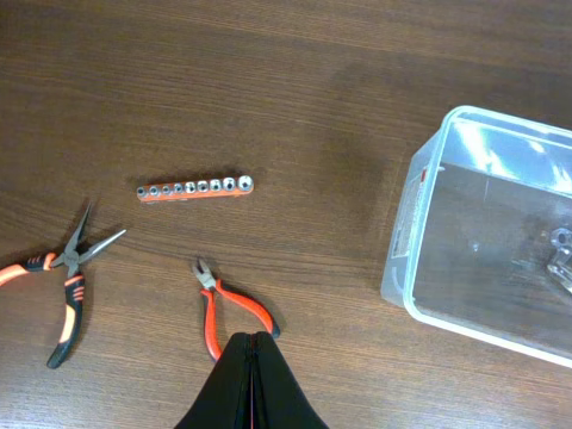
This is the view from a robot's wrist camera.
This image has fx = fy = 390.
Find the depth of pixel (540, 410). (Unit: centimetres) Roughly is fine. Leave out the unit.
40
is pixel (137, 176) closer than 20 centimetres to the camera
no
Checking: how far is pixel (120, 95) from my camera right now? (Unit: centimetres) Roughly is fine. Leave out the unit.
42
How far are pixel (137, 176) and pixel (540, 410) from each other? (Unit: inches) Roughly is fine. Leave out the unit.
19
